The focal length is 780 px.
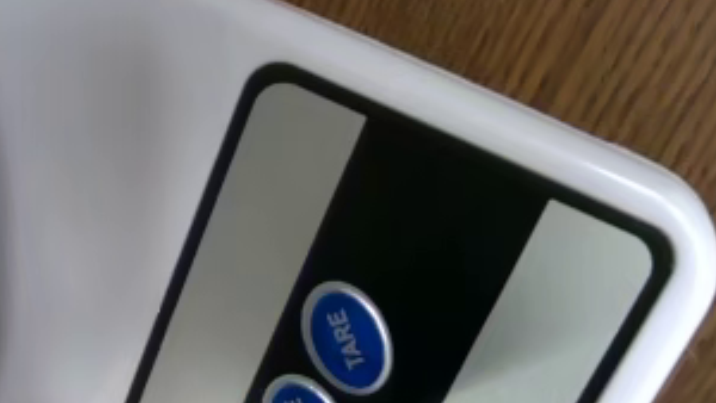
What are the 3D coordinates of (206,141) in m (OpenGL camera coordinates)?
(-0.019, 0.007, -0.099)

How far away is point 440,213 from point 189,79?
0.035 m

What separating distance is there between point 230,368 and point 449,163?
40 mm

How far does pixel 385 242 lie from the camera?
9.7 centimetres

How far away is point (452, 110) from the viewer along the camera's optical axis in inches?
3.68

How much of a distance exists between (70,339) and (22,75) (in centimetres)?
3.7

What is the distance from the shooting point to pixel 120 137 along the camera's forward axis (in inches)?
3.97

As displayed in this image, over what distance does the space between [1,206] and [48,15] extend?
0.027 metres

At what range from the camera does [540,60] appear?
108 millimetres

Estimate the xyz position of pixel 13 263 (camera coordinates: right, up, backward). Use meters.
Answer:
(-0.049, -0.009, -0.106)

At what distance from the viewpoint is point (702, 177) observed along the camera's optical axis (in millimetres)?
105

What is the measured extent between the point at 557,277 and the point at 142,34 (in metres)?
0.060

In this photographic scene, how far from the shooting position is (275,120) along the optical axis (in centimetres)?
9.7

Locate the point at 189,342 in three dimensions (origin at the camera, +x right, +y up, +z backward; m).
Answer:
(-0.023, -0.019, -0.103)

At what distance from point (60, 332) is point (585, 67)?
3.17 inches

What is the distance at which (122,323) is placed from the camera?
10.4 centimetres

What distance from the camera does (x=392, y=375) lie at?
9.9 cm

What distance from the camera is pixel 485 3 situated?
0.110m
